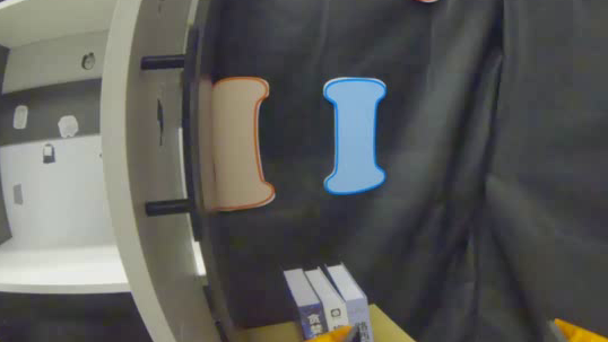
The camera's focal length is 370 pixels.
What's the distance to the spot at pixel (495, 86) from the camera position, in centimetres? Approx. 84.0 centimetres
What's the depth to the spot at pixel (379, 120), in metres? Approx. 0.836 metres
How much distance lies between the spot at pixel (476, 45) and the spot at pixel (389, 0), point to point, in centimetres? Approx. 26.7 centimetres
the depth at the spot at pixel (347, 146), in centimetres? Approx. 83.4 centimetres
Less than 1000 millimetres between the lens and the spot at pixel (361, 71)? Yep
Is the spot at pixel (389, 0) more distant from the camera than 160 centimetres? Nope
